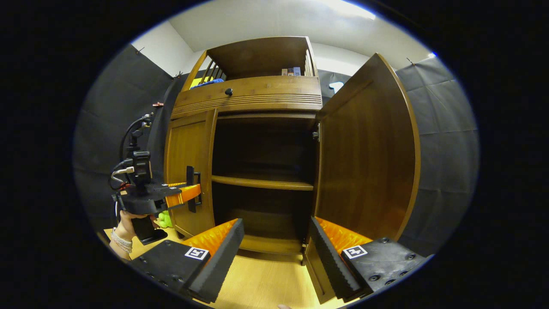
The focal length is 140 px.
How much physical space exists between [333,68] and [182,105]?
1359 mm

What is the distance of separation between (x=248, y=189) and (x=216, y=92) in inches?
21.98

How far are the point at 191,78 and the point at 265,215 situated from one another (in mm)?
895

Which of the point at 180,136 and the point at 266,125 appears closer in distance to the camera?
the point at 180,136

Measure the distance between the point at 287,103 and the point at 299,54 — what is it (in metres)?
0.606

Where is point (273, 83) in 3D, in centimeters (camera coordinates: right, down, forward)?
(-0.6, -26.6, 38.1)

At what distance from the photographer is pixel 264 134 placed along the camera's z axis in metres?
0.707

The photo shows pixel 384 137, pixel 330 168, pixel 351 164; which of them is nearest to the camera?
pixel 384 137

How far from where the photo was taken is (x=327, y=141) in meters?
0.276

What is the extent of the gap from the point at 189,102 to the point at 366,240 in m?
0.616

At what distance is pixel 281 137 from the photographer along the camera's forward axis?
2.298 ft

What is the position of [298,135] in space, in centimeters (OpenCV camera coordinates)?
(11.9, -12.8, 69.4)

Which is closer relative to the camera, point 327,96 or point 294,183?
point 294,183

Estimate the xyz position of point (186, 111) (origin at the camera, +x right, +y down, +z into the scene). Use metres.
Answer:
(-0.334, -0.196, 0.410)

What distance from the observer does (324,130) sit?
298 mm

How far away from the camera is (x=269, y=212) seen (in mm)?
692

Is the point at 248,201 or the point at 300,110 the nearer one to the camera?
the point at 300,110

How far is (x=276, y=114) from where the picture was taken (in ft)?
1.236

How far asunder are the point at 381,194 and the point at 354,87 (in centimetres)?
16.4

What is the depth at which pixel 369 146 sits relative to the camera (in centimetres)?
13.8

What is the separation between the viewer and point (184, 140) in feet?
1.207

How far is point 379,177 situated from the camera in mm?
115

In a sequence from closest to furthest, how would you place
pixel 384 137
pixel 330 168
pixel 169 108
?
pixel 384 137 → pixel 330 168 → pixel 169 108
